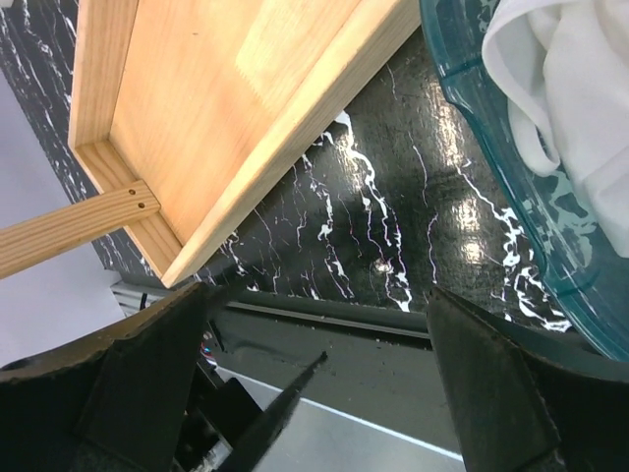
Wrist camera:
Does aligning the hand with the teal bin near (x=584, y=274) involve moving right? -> Yes.
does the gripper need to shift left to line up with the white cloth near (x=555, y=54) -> No.
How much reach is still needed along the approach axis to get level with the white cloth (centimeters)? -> Approximately 5.9 cm.
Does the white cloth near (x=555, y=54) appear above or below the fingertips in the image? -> Above.
